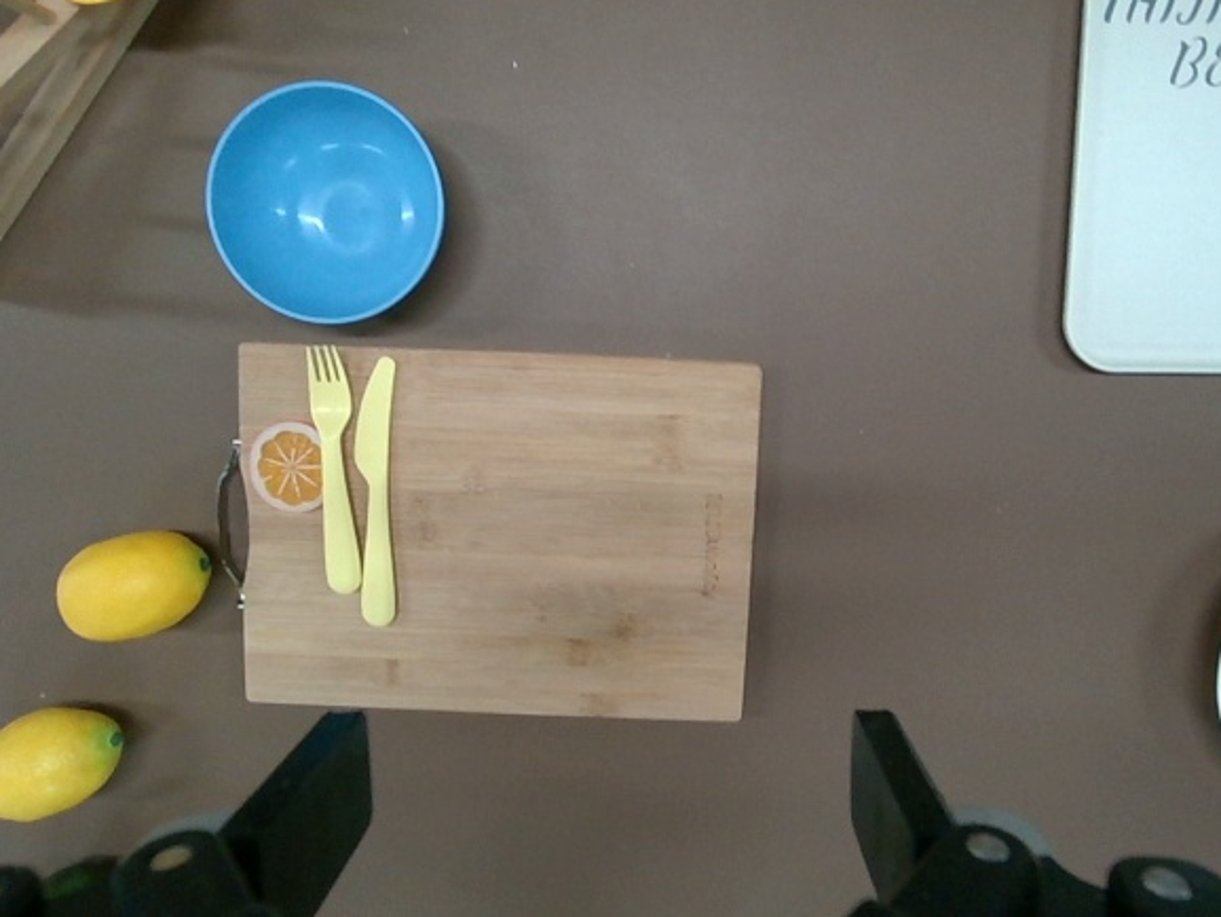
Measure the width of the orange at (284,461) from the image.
~1.7in.
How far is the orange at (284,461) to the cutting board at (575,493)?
~7.2in.
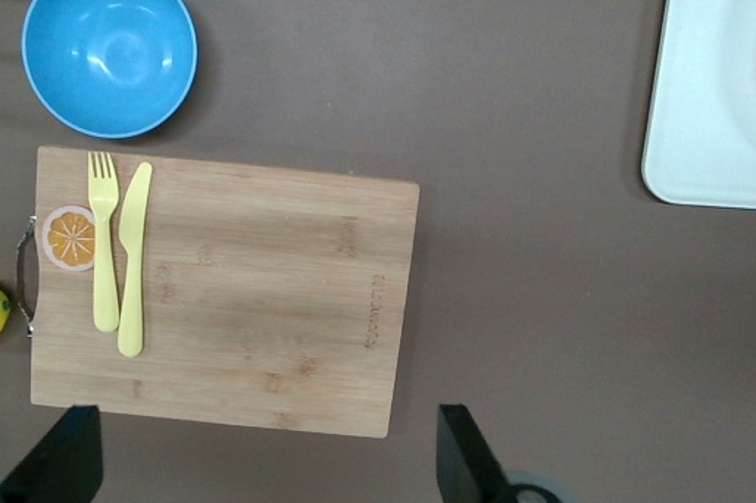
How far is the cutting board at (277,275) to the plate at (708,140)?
~15.7in.
